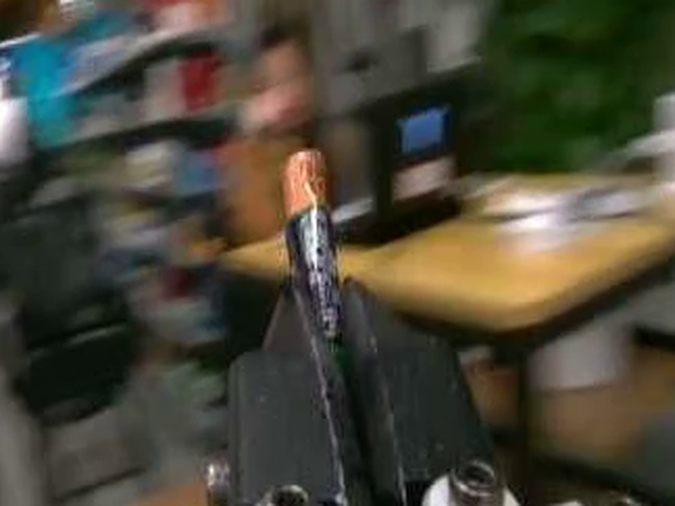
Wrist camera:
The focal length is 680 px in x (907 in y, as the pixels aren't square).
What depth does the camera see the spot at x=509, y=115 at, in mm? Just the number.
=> 2573
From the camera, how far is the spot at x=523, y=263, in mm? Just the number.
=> 1294
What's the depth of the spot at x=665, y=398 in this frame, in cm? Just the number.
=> 251.7
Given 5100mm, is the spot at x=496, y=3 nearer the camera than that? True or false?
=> True.
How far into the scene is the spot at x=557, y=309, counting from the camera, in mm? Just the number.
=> 1132
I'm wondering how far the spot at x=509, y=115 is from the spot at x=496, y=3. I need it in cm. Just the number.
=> 30.9
